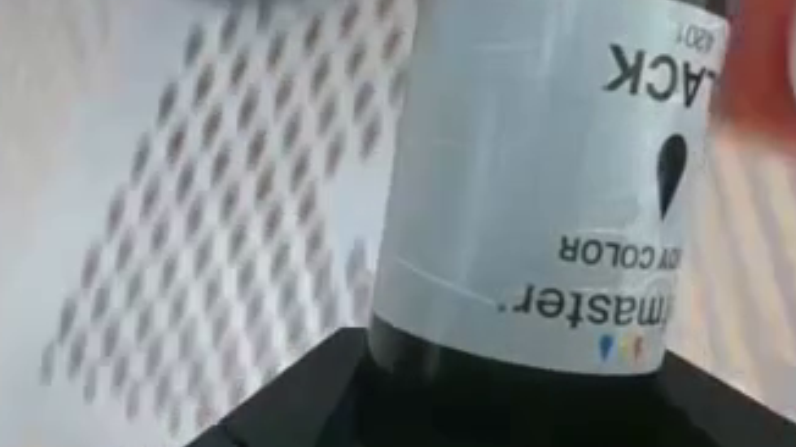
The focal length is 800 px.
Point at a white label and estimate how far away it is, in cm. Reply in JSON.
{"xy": [565, 69], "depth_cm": 7.5}
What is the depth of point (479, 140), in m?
0.078
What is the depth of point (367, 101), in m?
0.187
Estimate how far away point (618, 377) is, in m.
0.081
